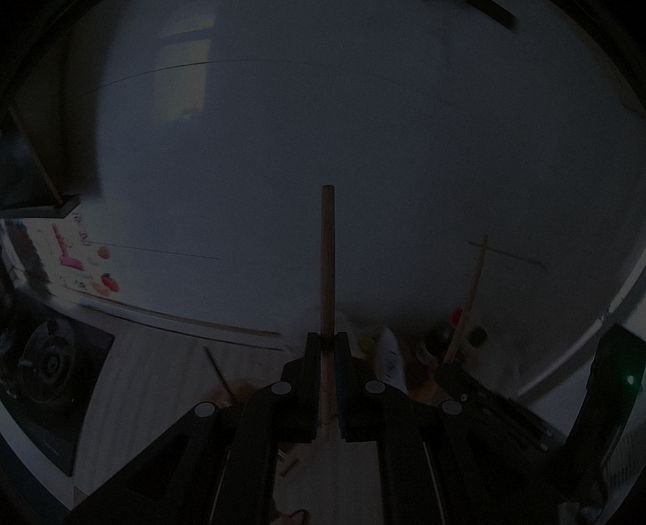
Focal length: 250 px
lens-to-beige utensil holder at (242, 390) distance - 0.254 m.
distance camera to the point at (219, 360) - 0.461 m.
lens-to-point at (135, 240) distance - 0.331 m.
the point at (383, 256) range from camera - 0.364 m.
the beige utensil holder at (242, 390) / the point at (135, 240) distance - 0.311 m.
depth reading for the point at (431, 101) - 0.211 m.
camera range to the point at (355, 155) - 0.263 m.
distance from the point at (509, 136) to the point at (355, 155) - 0.221 m.
